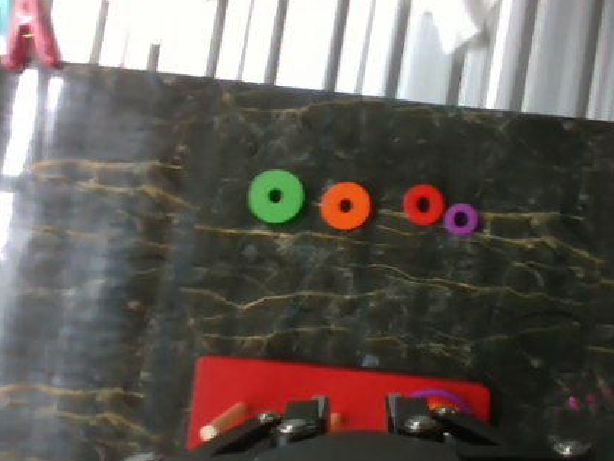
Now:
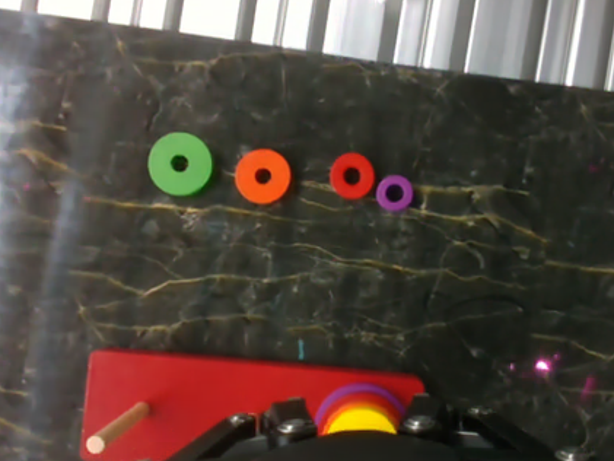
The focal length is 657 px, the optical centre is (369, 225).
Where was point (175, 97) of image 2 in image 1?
[272, 140]
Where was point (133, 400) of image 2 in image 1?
[233, 400]
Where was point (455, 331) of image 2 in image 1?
[517, 343]
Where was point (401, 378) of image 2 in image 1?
[467, 385]
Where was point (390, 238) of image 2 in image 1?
[456, 259]
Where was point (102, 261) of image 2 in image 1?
[209, 280]
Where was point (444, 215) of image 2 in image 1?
[506, 238]
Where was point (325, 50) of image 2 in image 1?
[399, 96]
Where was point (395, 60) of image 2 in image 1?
[461, 103]
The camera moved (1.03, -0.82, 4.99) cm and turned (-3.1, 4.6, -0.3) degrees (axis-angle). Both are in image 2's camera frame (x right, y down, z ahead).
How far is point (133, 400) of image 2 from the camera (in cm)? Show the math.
Match in image 1: (233, 400)
Lens distortion: small
With the camera's turn undone = (233, 400) rotated by (3.1, -4.6, 0.3) degrees = (178, 365)
Parallax in x = 178 − 133 = 45 px
Pixels from centre = 178 − 369 = -191 px
Depth = (focal length × move right − pixels from centre × move ahead) / parallax = (657 × 1.03 − (-191) × 4.99) / 45 = (676.71 − (-953.09)) / 45 = 1629.8 / 45 = 36.2 cm
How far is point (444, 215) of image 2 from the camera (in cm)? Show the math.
Match in image 1: (506, 238)
Lens distortion: small
With the camera's turn undone = (506, 238) rotated by (3.1, -4.6, 0.3) degrees = (452, 203)
Parallax in y = 203 − 215 = -12 px
Pixels from centre = 203 − 225 = -22 px
Depth = (focal length × move down − pixels from centre × move ahead) / parallax = (657 × (-0.82) − (-22) × 4.99) / (-12) = (-538.74 − (-109.78)) / (-12) = -428.96 / (-12) = 35.7 cm
